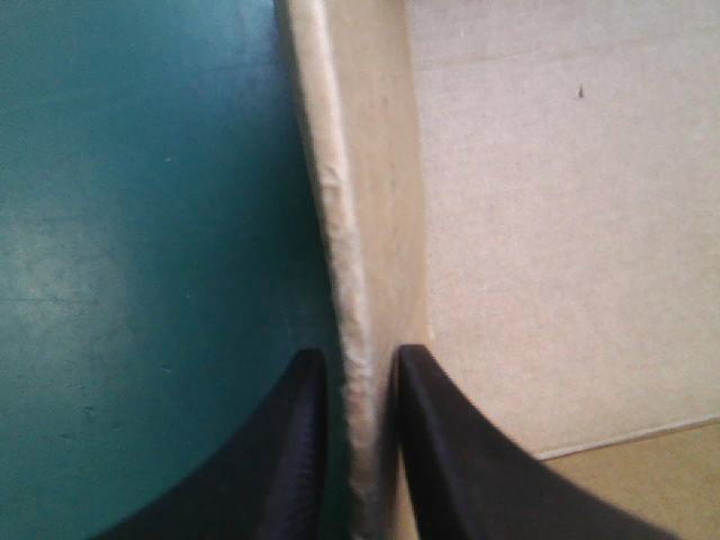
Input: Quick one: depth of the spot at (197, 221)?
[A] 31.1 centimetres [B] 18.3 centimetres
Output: B
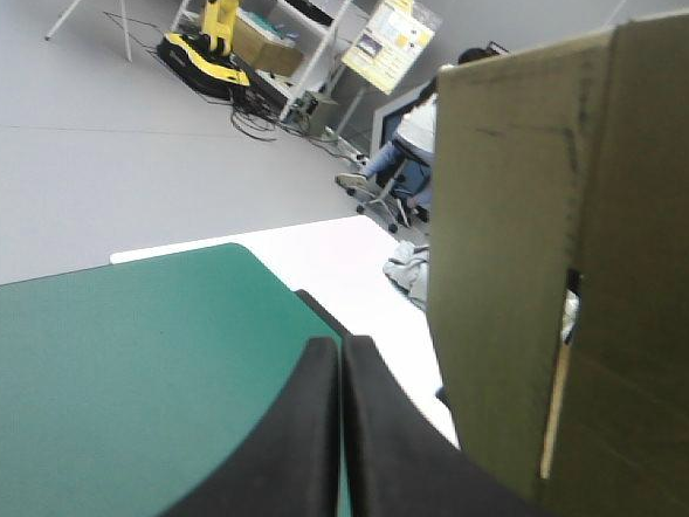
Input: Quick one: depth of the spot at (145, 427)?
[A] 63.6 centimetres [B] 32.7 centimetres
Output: A
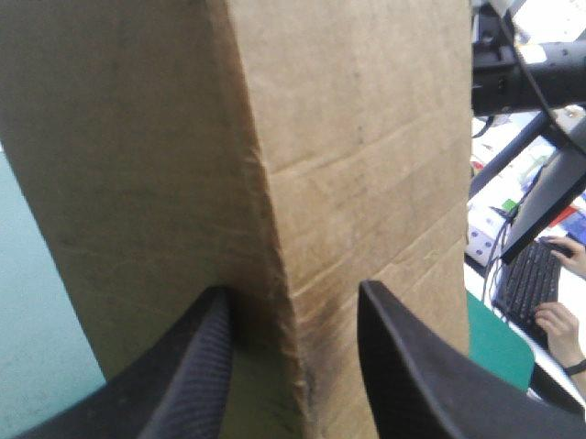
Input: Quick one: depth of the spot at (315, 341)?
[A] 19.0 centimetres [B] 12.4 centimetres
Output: B
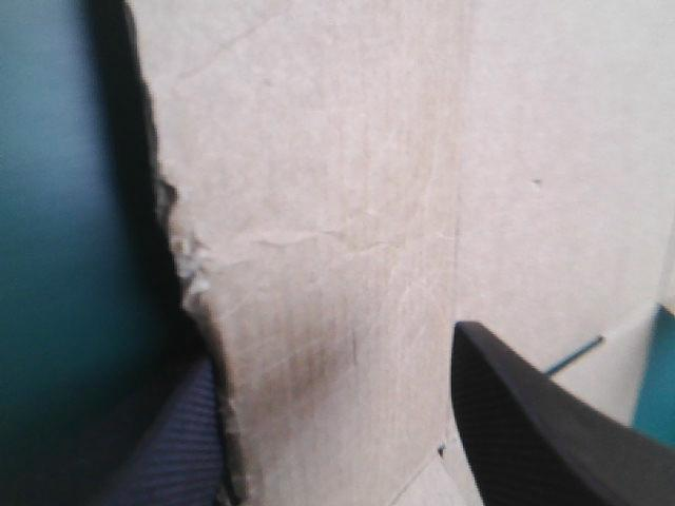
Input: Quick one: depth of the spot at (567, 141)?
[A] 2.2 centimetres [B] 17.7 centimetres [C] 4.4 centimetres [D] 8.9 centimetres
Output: B
